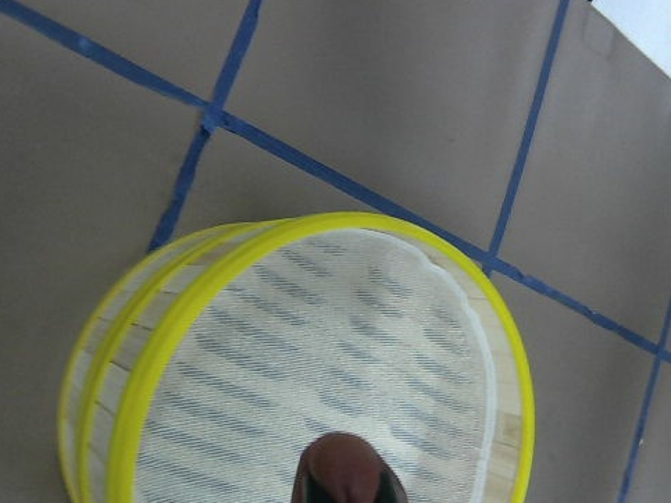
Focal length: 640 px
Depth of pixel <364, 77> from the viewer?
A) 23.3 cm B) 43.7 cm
B) 43.7 cm
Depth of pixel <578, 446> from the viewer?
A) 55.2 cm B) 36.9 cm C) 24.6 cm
A) 55.2 cm
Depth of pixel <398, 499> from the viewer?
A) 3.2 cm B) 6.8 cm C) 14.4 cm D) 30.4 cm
C) 14.4 cm
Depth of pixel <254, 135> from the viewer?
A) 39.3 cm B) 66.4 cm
A) 39.3 cm
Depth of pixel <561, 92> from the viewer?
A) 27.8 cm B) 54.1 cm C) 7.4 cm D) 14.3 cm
B) 54.1 cm
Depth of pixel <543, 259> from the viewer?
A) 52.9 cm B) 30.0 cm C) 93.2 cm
A) 52.9 cm
